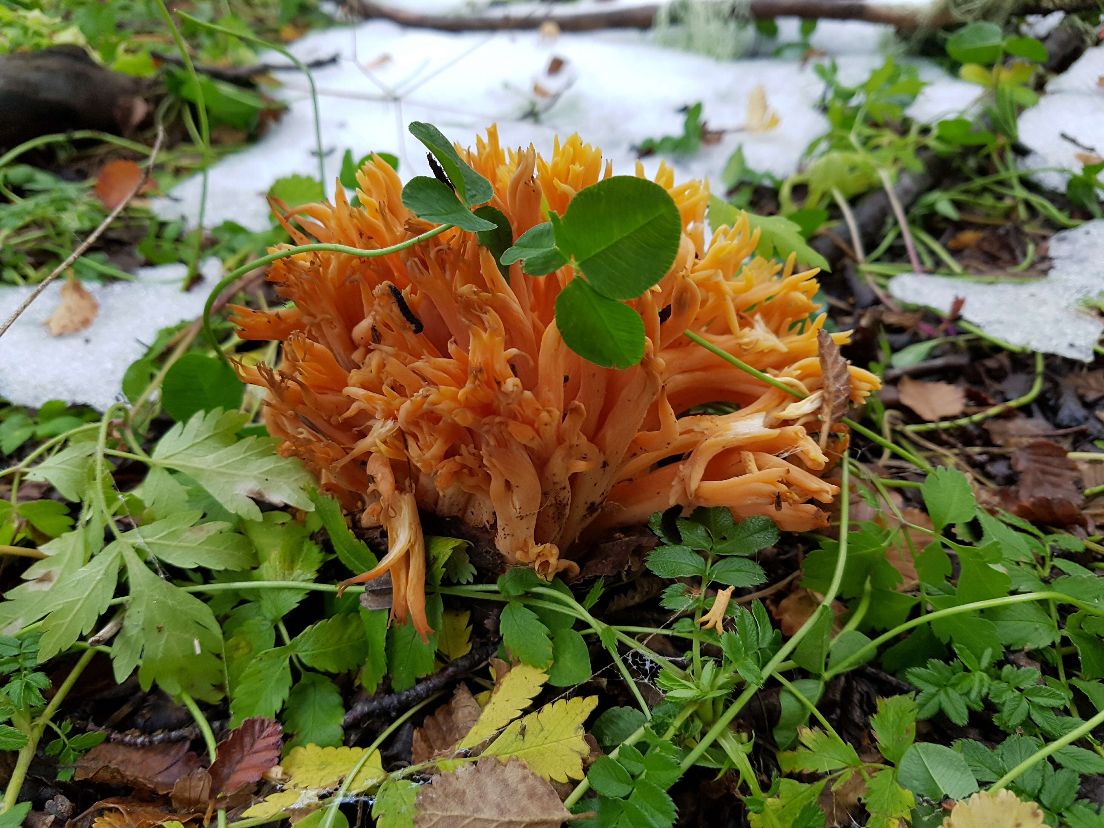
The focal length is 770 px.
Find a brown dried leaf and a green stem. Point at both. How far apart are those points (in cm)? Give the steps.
Brown dried leaf: at (138, 765), depth ≈ 15.9 cm
Green stem: at (796, 637), depth ≈ 15.4 cm
Gap across the image ≈ 13.8 cm
Depth gap = 15.9 − 15.4 = 0.5 cm
Distance = √(gap across the image² + depth gap²) = √(13.8² + 0.5²) = 13.8 cm
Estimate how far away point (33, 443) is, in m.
0.22
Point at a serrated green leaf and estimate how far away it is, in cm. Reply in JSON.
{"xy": [233, 464], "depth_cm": 17.9}
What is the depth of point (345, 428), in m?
0.17
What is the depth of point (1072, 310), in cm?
24.4
